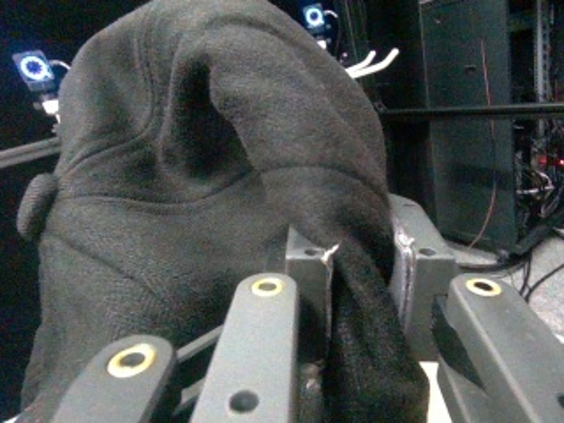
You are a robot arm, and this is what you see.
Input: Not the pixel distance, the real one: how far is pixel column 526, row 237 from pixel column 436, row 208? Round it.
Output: About 44 cm.
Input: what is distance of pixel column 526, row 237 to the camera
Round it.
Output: About 170 cm.
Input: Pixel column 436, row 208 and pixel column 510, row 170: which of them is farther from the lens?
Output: Pixel column 436, row 208.
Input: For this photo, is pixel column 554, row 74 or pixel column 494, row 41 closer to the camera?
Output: Pixel column 494, row 41.
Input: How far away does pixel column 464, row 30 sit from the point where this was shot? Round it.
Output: About 153 cm.
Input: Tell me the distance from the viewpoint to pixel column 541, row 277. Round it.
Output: About 154 cm.
